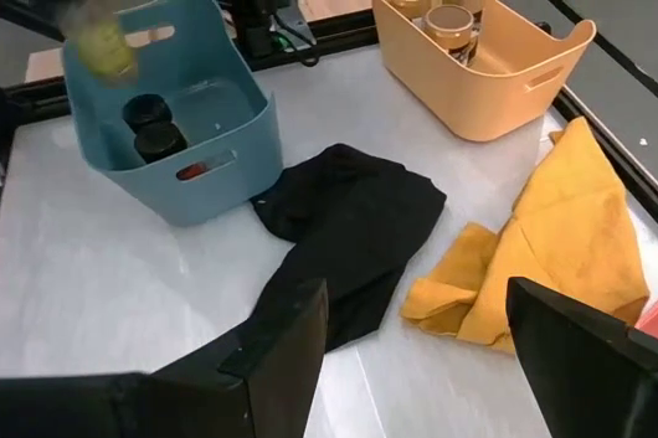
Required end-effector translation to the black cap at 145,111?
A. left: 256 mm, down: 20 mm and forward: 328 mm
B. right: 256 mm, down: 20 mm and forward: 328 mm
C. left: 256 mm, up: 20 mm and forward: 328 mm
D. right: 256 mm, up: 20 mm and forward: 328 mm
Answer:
C. left: 256 mm, up: 20 mm and forward: 328 mm
